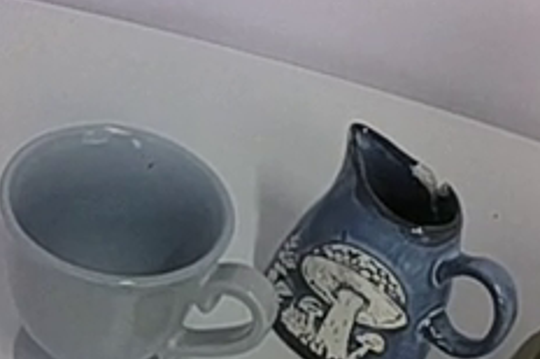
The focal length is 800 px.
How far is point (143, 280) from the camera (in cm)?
25.9
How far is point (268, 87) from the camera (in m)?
0.554
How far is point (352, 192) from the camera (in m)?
0.358
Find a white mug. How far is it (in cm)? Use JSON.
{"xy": [117, 215], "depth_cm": 32.6}
